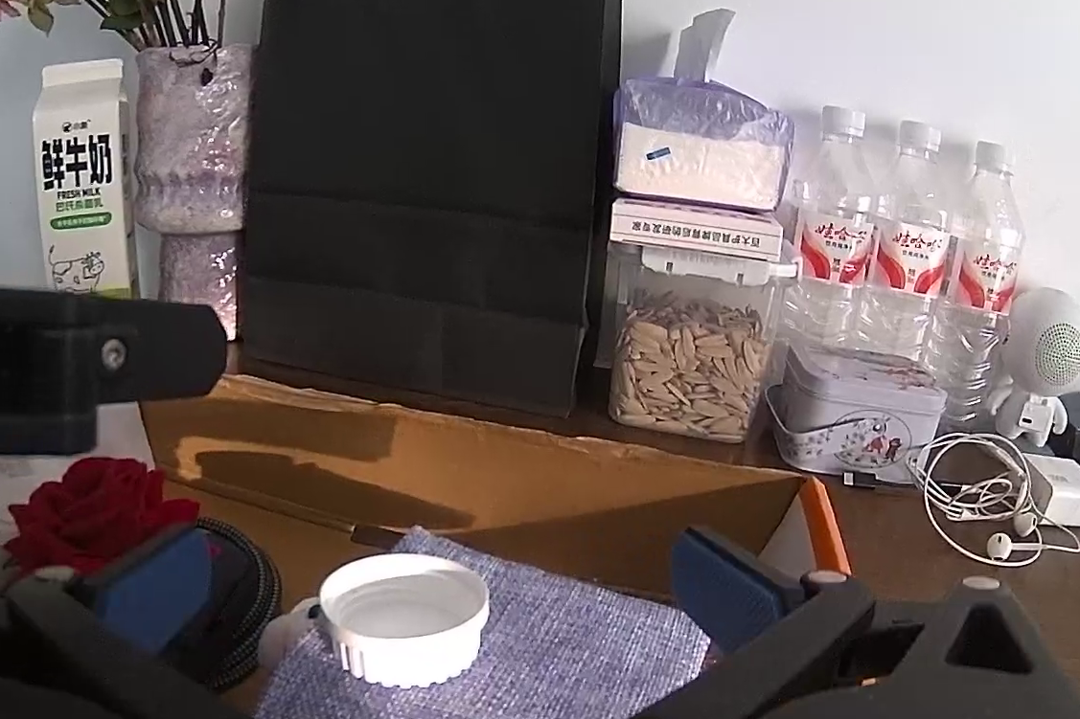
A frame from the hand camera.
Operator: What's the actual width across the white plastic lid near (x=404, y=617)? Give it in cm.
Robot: Approximately 4.0 cm
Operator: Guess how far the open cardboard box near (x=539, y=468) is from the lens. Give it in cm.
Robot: Approximately 28.6 cm
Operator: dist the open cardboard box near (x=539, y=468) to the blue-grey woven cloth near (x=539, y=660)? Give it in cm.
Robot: Approximately 12.7 cm
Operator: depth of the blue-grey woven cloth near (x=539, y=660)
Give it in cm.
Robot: Approximately 16.3 cm
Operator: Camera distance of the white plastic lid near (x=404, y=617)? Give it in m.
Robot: Approximately 0.165 m
